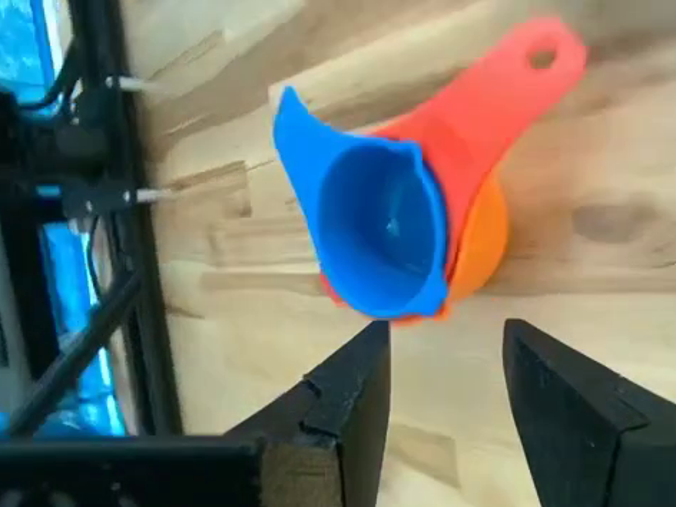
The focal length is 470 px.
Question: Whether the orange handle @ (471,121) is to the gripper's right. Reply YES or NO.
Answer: YES.

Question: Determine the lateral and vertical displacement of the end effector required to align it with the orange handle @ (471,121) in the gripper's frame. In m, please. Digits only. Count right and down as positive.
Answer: (0.013, -0.044)

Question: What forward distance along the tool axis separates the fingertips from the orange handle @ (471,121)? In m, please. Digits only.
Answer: 0.082

